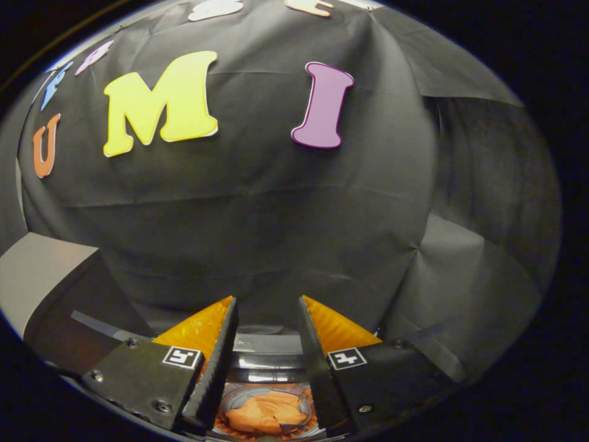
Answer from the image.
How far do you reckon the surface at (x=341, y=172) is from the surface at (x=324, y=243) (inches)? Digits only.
7.9

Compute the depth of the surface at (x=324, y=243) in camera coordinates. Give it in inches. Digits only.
19.4

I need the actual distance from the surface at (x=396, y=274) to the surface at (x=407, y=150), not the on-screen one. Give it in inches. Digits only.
15.0

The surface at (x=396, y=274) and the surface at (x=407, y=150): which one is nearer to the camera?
surface at (x=407, y=150)

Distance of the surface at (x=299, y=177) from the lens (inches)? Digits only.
16.9

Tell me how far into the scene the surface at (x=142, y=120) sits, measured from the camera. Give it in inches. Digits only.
11.3

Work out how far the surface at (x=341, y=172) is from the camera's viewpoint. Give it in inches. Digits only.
17.0

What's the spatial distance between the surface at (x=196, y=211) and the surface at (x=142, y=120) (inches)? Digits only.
11.7

